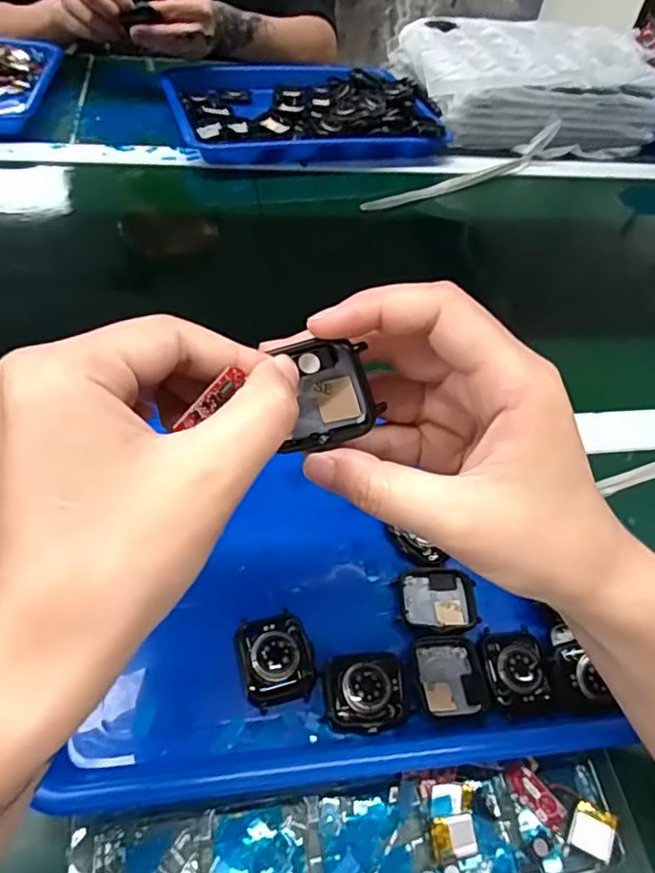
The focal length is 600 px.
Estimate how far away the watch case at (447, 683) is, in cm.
32.0
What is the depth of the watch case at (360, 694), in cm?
30.8
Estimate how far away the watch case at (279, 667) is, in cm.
31.4
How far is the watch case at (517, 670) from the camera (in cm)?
32.3
